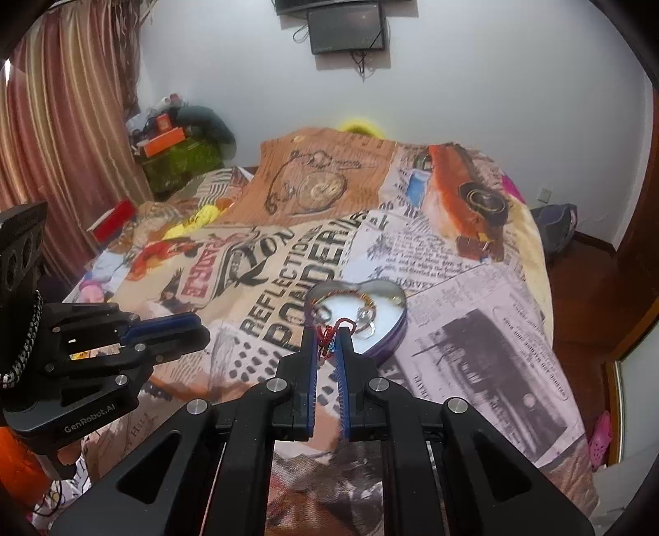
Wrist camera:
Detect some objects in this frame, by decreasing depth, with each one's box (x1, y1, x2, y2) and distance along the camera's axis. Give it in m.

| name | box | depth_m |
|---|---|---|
| green bag | [142, 137, 223, 200] | 1.358 |
| orange box | [142, 127, 186, 158] | 1.173 |
| orange box | [157, 113, 173, 134] | 1.131 |
| red box | [87, 199, 136, 244] | 0.902 |
| yellow cloth | [163, 205, 224, 240] | 0.675 |
| beaded bracelet | [311, 289, 376, 336] | 0.237 |
| heart-shaped box | [305, 279, 407, 367] | 0.205 |

